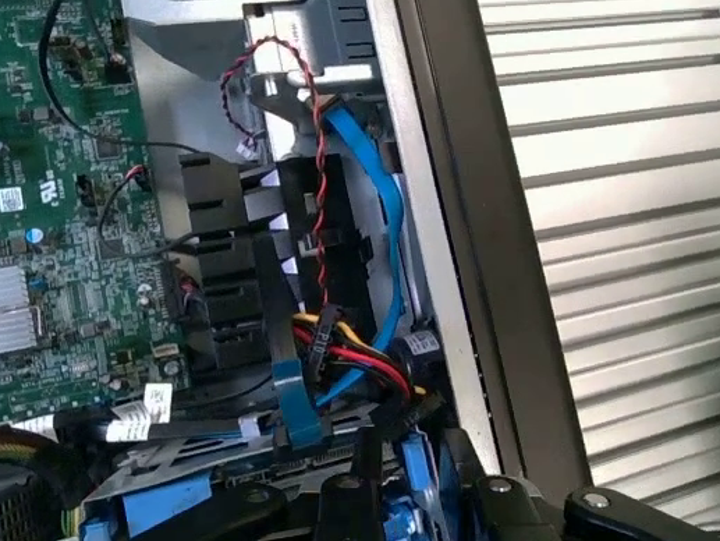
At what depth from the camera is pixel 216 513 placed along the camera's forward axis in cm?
9.5

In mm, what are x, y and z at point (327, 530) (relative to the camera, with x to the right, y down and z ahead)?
(-5, 43, 89)

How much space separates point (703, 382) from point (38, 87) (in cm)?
50.0

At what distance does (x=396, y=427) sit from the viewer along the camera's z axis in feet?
0.60

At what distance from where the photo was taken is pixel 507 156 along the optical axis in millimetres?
202

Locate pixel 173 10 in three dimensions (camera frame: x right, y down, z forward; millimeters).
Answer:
(-86, -120, 258)

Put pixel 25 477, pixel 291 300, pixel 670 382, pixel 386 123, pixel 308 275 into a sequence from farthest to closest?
pixel 670 382, pixel 25 477, pixel 308 275, pixel 386 123, pixel 291 300

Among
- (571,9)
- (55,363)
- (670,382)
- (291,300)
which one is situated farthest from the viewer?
(571,9)

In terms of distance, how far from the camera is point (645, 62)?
44.1cm

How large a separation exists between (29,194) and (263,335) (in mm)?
170

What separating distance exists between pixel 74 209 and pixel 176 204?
56mm

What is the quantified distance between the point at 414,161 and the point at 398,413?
8.7cm

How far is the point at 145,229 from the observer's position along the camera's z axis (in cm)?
32.1

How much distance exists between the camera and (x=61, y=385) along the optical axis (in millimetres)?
298

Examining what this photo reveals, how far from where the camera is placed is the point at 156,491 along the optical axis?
0.17 meters

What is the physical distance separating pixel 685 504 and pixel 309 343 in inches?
14.76

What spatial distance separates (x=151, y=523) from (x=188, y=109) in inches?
10.08

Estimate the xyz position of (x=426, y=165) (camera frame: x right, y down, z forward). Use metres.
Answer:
(0.024, -0.037, 0.196)

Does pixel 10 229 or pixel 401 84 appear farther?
pixel 10 229

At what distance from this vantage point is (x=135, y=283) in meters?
0.31

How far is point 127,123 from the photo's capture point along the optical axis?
329 mm

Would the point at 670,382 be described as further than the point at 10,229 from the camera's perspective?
Yes

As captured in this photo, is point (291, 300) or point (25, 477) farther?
point (25, 477)
